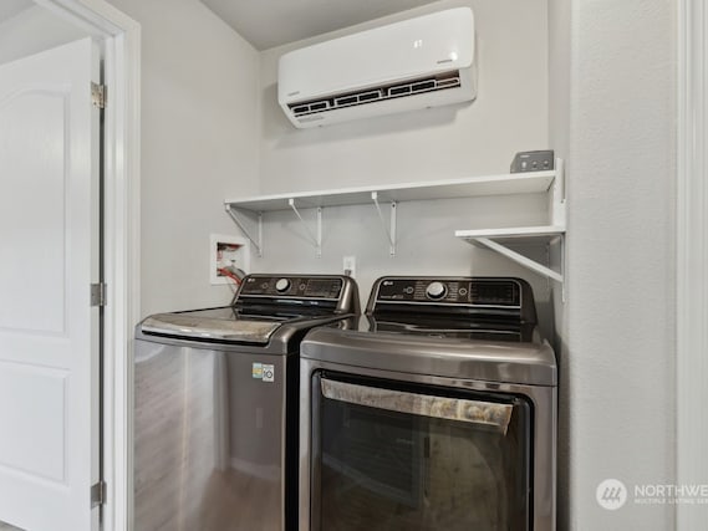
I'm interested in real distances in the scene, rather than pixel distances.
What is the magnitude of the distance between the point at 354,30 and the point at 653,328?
200 cm

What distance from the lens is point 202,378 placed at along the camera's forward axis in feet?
4.08

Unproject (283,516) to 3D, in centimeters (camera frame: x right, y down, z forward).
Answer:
(-23, 81, 112)

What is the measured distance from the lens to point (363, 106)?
5.99 ft

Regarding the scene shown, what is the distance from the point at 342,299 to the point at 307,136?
1041mm

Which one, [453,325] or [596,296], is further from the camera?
[453,325]

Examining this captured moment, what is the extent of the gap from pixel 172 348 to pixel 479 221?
1.47m

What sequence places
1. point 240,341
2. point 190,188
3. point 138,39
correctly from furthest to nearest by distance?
point 190,188, point 138,39, point 240,341

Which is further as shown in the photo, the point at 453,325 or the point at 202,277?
the point at 202,277

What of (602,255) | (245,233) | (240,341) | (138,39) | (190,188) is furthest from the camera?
(245,233)

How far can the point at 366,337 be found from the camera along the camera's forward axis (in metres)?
1.05

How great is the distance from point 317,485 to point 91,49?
1875 millimetres

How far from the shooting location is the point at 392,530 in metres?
1.00

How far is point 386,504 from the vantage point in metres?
1.01

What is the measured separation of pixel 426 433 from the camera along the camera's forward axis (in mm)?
955

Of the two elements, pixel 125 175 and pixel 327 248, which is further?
pixel 327 248

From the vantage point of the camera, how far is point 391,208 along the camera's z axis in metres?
1.86

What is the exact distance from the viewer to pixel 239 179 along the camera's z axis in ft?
6.73

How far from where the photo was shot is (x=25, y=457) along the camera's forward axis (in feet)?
5.19

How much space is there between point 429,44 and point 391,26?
0.75 ft

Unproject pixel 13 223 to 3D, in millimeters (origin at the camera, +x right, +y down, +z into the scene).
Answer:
(-1604, -199, 1619)

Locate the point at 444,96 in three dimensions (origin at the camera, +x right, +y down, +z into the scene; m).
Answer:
(0.44, -0.83, 1.70)

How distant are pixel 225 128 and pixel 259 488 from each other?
177 cm
